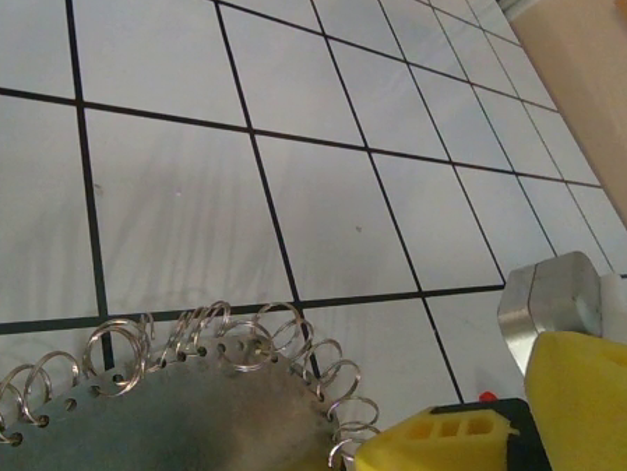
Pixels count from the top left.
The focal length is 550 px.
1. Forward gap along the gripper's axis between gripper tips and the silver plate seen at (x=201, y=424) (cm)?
Around 7.3 centimetres forward.
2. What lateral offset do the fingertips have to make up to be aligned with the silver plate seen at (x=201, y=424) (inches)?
That's 0.8 inches to the left.
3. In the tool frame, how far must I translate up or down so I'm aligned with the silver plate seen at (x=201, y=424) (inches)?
Shift 4.4 inches down.
